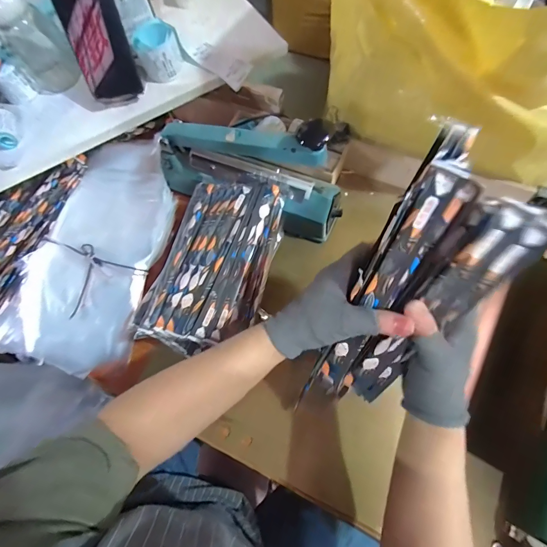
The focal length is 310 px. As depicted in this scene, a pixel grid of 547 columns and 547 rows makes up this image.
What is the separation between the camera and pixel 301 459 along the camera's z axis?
41.8cm

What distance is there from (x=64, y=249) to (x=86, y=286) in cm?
7.5

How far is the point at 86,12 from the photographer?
0.422 meters

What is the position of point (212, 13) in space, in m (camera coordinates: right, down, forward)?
(-0.108, -0.458, 0.548)

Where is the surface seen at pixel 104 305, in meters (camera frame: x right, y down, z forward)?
(-0.272, 0.051, 0.500)

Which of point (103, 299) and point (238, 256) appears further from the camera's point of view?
point (103, 299)

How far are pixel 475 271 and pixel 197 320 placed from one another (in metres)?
0.306

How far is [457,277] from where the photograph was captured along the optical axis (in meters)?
0.248

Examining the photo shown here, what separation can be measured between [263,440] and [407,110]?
19.48 inches

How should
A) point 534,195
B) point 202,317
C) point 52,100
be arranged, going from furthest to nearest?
1. point 52,100
2. point 534,195
3. point 202,317

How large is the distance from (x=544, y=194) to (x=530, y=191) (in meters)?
0.017

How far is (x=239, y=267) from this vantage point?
41.7 cm

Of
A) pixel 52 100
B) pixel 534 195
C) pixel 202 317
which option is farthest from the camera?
pixel 52 100

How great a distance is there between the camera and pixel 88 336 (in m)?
0.490

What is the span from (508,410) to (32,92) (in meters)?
0.930

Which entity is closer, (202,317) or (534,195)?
(202,317)

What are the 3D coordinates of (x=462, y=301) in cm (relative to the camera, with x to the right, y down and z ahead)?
(15.5, 2.3, 25.6)

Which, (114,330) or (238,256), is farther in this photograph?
(114,330)

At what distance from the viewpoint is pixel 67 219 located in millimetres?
546

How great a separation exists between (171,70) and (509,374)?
737 millimetres

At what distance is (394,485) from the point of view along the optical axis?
0.304 metres

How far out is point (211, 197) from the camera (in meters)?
0.473

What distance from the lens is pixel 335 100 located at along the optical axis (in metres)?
0.479
